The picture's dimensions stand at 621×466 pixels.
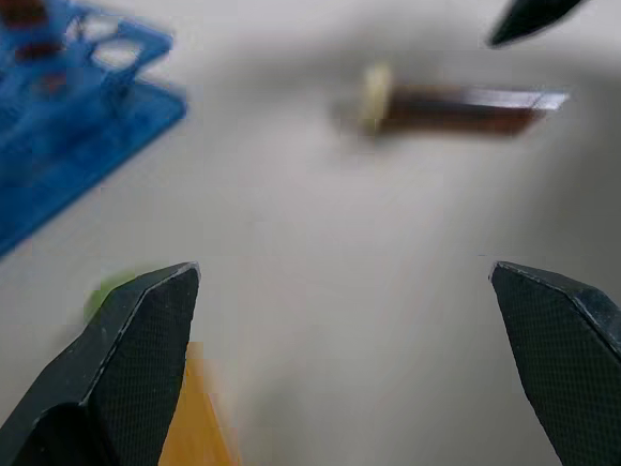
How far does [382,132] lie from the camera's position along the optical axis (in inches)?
9.63

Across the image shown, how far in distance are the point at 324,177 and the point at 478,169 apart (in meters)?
0.082

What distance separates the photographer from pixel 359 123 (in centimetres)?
24.9

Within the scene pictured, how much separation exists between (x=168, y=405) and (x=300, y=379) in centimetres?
7.8

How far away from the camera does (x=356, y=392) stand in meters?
0.147

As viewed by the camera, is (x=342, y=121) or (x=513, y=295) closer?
(x=513, y=295)

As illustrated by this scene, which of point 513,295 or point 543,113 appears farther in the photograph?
point 543,113

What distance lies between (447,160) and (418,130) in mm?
28

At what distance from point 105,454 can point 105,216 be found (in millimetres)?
165

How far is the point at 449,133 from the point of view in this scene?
245 millimetres

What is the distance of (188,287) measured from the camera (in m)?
0.093

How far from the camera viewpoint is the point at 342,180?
0.219 metres

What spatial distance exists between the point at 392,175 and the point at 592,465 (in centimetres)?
17.0

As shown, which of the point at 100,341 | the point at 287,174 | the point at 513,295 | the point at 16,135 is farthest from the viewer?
the point at 287,174

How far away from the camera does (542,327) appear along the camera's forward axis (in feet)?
0.263

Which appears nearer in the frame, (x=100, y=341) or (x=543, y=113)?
(x=100, y=341)

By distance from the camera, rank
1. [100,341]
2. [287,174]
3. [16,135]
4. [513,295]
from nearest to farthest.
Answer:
1. [100,341]
2. [513,295]
3. [16,135]
4. [287,174]

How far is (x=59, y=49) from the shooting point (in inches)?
8.33

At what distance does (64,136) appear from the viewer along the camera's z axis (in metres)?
0.220

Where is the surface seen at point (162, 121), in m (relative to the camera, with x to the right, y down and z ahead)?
(-0.085, -0.064, 0.242)

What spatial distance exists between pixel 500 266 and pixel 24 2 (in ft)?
0.820

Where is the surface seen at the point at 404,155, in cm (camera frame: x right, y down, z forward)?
(5.1, -4.2, 23.2)

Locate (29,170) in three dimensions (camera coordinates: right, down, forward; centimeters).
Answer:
(-13.6, -3.0, 20.2)
